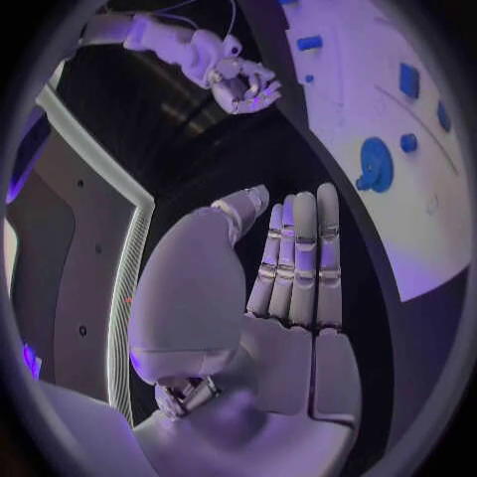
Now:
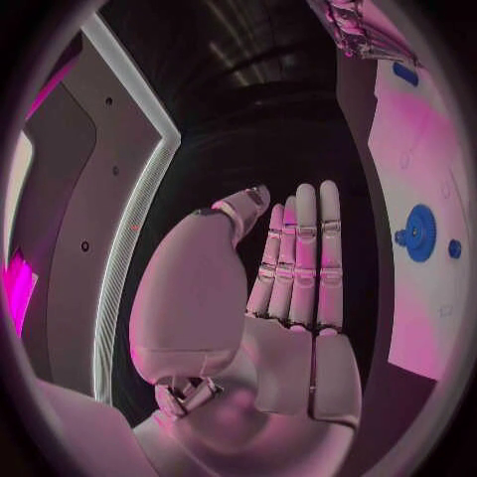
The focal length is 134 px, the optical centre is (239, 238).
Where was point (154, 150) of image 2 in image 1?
[131, 220]
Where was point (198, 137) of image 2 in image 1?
[169, 195]
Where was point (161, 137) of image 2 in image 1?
[135, 206]
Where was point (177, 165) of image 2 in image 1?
[156, 228]
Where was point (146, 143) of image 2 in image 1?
[122, 215]
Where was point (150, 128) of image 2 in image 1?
[123, 200]
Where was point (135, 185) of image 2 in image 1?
[120, 258]
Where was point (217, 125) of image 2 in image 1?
[184, 178]
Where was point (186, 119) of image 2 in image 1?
[155, 182]
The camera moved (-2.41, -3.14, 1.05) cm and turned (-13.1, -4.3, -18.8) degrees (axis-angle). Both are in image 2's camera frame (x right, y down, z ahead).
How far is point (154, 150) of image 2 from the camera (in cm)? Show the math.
Same point in image 1: (131, 220)
Lens distortion: too large to triangulate
Depth ≈ 133.3 cm
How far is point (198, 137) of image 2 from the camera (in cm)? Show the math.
Same point in image 1: (169, 195)
Lens distortion: too large to triangulate
Depth ≈ 128.5 cm
